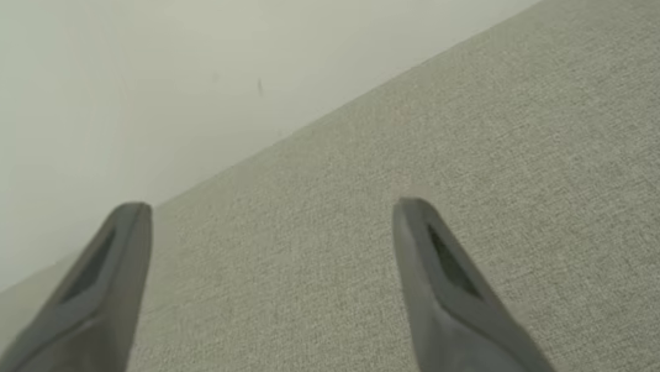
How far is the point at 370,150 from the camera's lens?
0.375m

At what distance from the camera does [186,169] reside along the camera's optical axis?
0.665 metres

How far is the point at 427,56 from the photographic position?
1.994 feet

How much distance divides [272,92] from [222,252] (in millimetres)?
289

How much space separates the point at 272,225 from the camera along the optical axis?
363mm

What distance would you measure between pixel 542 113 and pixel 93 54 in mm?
460

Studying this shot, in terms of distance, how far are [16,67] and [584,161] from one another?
1.832 feet

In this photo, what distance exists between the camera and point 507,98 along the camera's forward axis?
34.2 cm

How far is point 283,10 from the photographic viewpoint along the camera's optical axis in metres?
0.584

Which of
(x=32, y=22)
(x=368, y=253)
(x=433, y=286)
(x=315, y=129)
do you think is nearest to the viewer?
(x=433, y=286)

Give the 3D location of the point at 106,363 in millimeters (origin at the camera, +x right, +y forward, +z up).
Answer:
(-32, 84, -25)

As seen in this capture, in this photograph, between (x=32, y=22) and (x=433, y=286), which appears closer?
(x=433, y=286)

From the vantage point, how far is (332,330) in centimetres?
26.8

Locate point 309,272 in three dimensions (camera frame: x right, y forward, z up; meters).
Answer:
(-0.011, 0.308, -0.044)

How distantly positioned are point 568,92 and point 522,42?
3.42 inches

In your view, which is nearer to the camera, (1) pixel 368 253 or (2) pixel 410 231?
(2) pixel 410 231

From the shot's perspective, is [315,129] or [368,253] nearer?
[368,253]

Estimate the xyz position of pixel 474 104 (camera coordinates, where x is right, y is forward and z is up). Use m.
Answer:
(0.083, 0.355, 0.047)

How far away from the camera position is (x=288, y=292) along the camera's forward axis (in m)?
0.303

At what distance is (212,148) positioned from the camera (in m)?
0.654

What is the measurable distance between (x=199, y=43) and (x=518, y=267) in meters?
0.444

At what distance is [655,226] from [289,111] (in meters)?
0.447

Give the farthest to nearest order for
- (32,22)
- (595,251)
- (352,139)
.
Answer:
(32,22) → (352,139) → (595,251)
